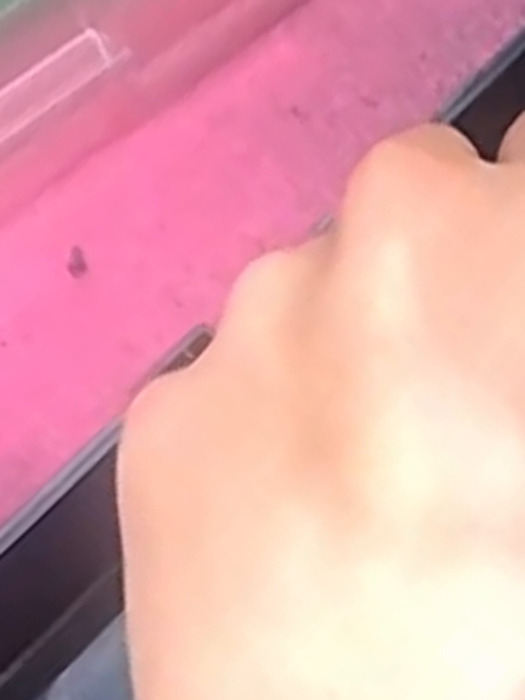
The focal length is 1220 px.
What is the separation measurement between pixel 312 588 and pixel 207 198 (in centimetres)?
15.2

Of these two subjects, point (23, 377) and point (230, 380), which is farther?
point (23, 377)

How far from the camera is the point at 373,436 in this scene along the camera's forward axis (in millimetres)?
123

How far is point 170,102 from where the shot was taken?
0.269 metres

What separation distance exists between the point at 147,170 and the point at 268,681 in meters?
0.165

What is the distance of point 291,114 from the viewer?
26.7 cm

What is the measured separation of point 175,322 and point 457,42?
0.089 m

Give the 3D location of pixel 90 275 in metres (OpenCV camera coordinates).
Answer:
(-0.034, -0.015, 0.254)

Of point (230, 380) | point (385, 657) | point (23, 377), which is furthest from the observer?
point (23, 377)

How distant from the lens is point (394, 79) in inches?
10.57

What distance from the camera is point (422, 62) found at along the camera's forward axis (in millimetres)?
270

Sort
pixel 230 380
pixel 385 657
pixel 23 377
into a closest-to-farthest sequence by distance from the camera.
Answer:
pixel 385 657 → pixel 230 380 → pixel 23 377

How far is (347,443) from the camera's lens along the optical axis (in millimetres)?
125

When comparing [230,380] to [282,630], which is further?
[230,380]

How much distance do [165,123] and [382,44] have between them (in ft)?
0.166

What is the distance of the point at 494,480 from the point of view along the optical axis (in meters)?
0.117

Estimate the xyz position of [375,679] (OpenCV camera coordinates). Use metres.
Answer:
(0.010, 0.031, 0.111)

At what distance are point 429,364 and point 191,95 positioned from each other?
159mm

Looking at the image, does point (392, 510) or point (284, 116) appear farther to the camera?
point (284, 116)

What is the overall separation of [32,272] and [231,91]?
58mm

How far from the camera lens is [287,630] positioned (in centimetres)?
11.8

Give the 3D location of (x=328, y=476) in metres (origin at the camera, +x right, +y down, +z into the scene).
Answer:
(0.007, 0.013, 0.124)

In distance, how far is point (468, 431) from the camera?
11.9cm
